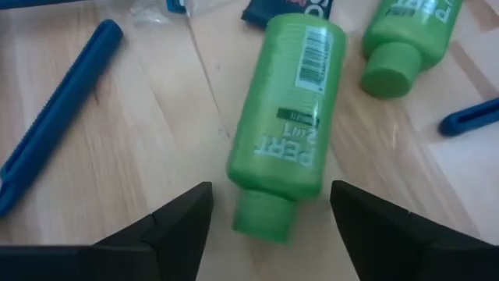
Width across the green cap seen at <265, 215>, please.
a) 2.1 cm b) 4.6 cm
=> a
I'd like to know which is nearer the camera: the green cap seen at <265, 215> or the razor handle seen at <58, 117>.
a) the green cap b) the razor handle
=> a
